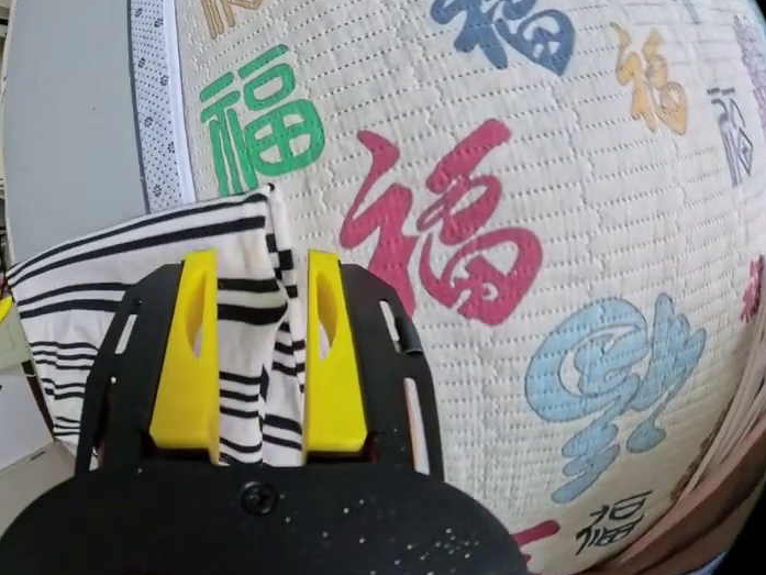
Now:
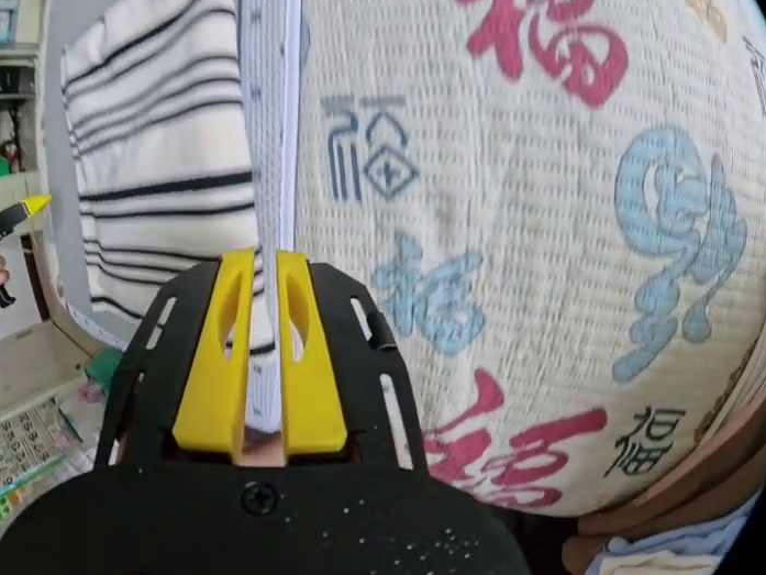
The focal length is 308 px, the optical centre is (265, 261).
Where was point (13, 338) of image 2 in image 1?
[27, 460]
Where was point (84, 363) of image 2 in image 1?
hidden
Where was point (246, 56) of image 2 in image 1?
hidden
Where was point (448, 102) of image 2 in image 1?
hidden
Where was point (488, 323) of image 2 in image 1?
hidden
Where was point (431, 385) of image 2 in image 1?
hidden
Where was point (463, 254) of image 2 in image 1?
hidden
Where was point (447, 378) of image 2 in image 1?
hidden
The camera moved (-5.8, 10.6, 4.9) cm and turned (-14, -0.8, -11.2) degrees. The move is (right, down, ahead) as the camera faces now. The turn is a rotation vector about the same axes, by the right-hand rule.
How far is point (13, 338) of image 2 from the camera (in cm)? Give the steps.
Match in image 1: (27, 460)
Lens distortion: too large to triangulate
Depth ≈ 206.5 cm
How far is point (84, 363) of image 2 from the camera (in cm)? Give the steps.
Match in image 1: hidden, so can't triangulate
Depth ≈ 187.7 cm
